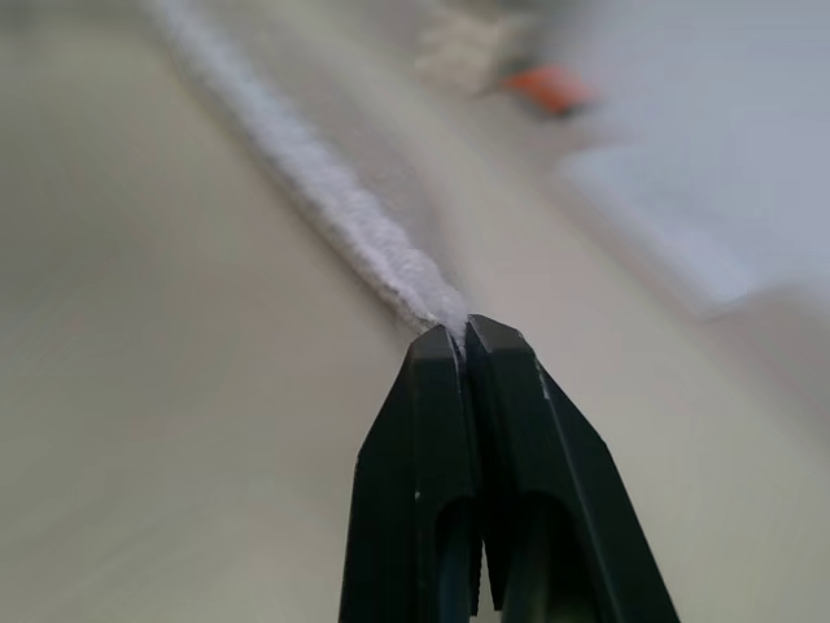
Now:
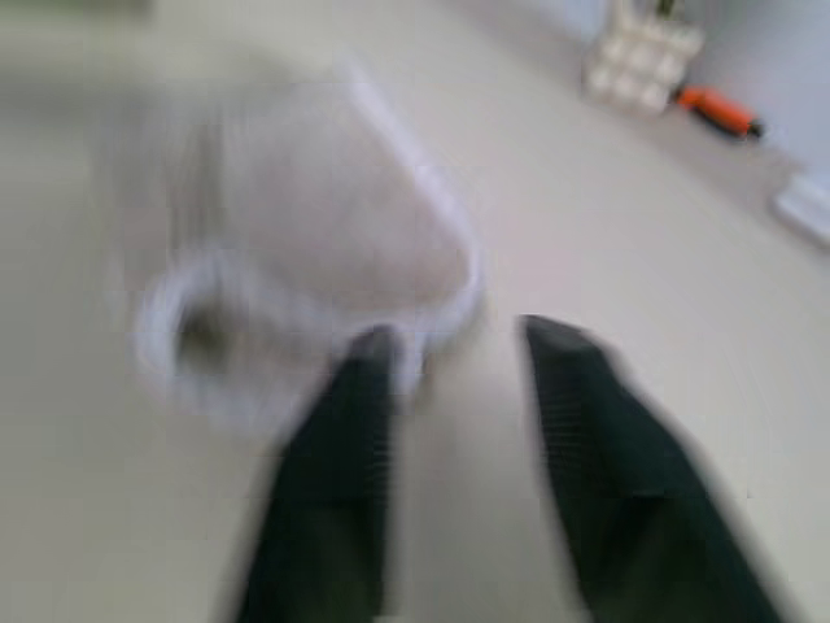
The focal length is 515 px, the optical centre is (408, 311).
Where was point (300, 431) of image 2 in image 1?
on the gripper
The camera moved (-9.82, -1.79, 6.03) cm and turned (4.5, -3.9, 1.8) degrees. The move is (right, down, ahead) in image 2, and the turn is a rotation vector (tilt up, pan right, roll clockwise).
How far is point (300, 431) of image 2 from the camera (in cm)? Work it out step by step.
Match in image 1: it moves with the camera, so can't triangulate
Depth ≈ 7.0 cm
